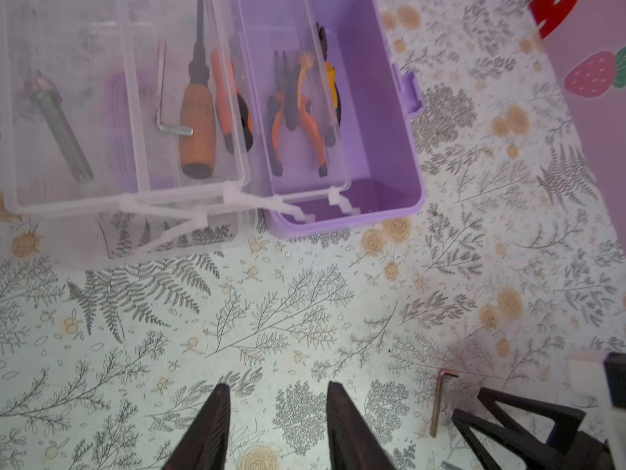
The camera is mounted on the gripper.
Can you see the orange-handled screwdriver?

Yes.

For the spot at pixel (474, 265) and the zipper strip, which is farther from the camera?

This photo doesn't show any zipper strip.

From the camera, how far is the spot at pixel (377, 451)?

Estimated at 6.4 cm.

